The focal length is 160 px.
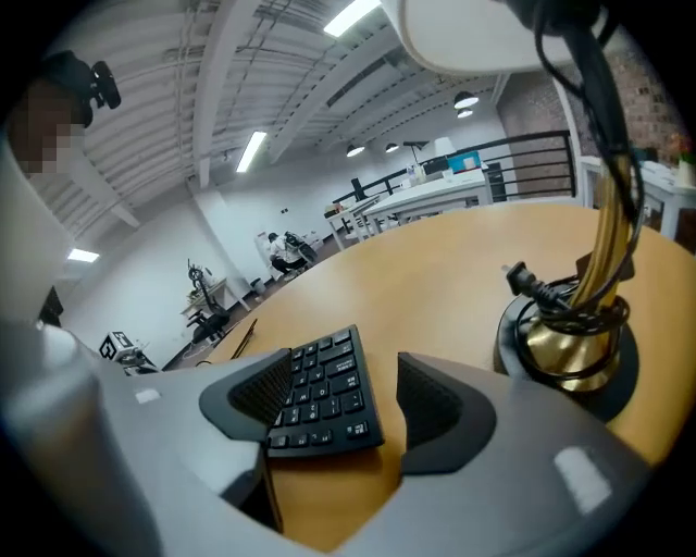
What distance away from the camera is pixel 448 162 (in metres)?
1.11

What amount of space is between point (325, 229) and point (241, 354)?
207.37 inches

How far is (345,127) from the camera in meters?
3.67

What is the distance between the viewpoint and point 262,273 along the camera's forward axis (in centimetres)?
393.7

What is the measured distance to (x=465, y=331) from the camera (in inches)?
5.50

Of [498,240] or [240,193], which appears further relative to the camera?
[240,193]

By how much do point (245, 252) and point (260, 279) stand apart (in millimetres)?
734

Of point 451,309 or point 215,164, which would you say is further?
point 215,164

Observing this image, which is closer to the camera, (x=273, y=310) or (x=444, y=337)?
(x=444, y=337)

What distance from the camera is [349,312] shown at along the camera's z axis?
0.863 ft

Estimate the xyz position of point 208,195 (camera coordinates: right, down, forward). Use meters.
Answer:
(-3.066, -1.801, 2.814)

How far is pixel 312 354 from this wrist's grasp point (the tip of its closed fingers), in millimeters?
93

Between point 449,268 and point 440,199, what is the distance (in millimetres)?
805

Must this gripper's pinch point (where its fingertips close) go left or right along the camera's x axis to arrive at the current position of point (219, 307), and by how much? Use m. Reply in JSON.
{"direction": "left", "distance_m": 1.836}

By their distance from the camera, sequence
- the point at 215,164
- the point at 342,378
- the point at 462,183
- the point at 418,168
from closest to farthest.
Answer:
the point at 342,378 < the point at 462,183 < the point at 418,168 < the point at 215,164

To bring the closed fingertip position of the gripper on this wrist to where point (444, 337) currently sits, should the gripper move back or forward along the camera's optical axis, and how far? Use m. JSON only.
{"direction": "forward", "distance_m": 0.041}

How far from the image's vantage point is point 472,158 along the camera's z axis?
100.7 centimetres

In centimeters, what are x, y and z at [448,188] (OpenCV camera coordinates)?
(54.5, -46.5, 73.3)

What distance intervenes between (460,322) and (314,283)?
0.36m

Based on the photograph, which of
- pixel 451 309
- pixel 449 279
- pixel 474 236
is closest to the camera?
pixel 451 309

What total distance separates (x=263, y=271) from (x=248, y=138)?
3092 millimetres

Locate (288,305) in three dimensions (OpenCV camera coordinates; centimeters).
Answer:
(-14.4, 7.3, 39.8)

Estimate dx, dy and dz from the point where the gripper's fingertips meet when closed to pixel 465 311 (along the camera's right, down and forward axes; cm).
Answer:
(14.1, -1.3, 5.2)

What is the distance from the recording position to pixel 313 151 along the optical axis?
470.4cm

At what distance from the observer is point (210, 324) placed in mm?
1819

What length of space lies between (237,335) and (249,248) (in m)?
3.98

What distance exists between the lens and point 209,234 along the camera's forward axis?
3091 mm
